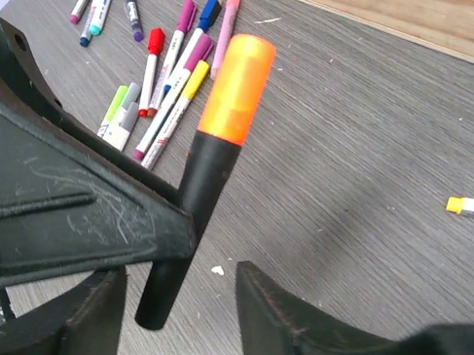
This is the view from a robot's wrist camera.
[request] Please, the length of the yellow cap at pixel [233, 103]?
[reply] 0.032m
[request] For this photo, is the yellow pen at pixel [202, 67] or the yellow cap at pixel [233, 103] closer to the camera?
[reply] the yellow cap
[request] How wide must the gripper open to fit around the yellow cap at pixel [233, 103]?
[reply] 0.015m
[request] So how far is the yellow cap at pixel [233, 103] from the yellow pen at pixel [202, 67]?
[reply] 0.266m
